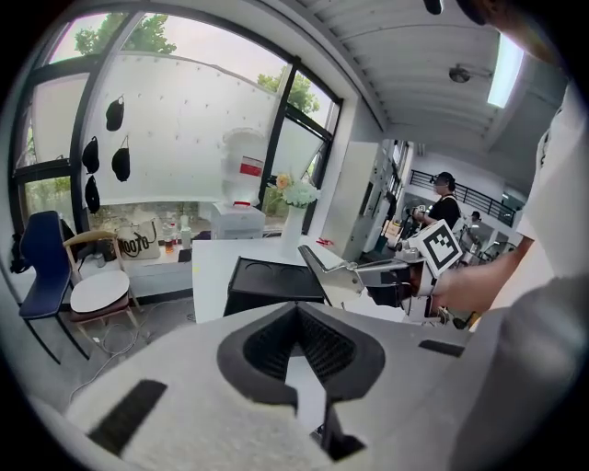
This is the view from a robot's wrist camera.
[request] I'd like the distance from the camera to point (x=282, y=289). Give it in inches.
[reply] About 13.4 inches.
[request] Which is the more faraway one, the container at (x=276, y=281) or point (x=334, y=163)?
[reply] Point (x=334, y=163).
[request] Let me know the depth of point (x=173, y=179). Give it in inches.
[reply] About 35.2 inches.
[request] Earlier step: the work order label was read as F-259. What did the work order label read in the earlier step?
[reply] The work order label read F-259.
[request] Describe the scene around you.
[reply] You are in a bright indoor space with large windows along one side, two chairs on the left and a white table holding a black tray-like object and a vase of flowers. Black items hang against the window, and a person's arm is close by on the right near a black-and-white square marker. Other people are visible in the background.
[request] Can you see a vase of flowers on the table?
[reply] Yes, a white vase with flowers.
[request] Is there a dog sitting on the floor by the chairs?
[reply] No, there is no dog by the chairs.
